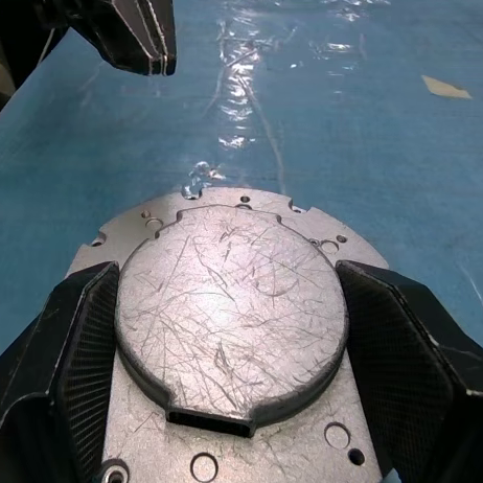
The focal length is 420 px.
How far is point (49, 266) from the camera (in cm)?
16.2
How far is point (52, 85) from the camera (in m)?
0.262
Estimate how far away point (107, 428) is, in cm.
7.6
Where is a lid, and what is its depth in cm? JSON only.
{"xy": [229, 309], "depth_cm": 8.7}
